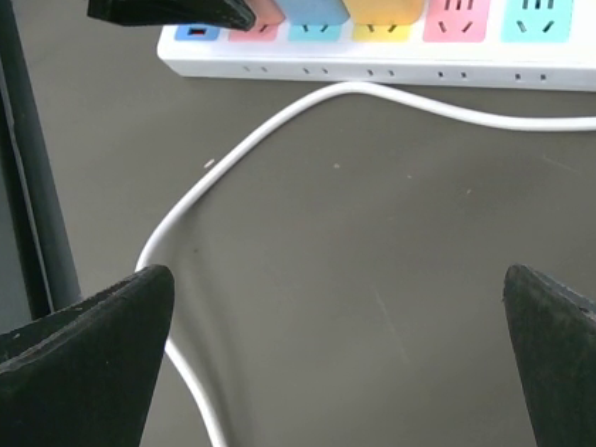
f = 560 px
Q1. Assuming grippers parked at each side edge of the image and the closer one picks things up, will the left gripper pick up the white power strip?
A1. No.

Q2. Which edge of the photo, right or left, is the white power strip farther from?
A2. Left.

